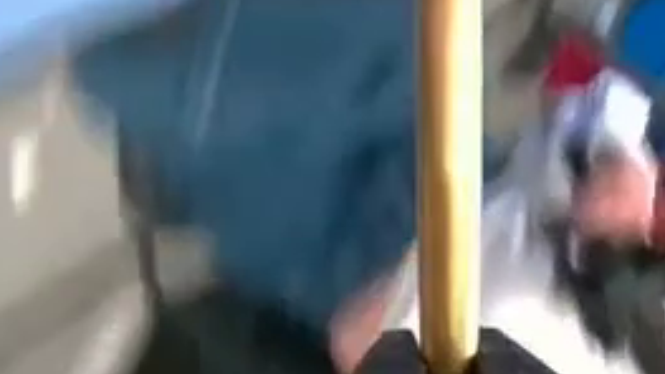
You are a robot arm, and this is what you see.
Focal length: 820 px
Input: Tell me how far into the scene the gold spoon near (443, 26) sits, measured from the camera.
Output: 8.8 centimetres
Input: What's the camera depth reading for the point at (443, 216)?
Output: 9.0 centimetres
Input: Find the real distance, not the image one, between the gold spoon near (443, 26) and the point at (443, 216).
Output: 2.0 centimetres
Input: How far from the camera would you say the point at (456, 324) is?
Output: 9.0 centimetres
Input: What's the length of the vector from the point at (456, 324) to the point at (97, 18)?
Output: 36.0 centimetres
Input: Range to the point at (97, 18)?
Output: 41.2 centimetres
